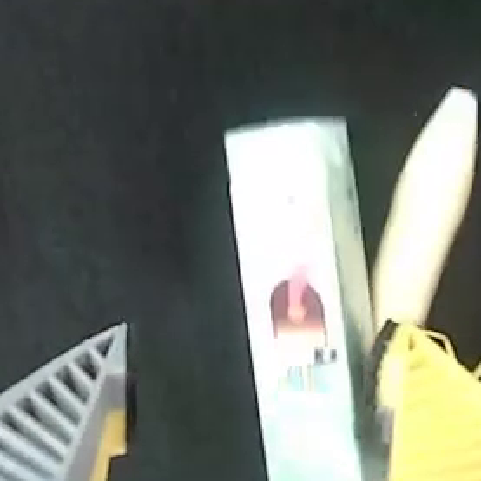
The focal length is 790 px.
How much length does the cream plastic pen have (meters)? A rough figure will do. Approximately 0.04 m.
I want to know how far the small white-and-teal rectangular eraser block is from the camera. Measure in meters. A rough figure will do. Somewhere near 0.13 m.
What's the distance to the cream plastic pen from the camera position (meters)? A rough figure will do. 0.14 m or so.
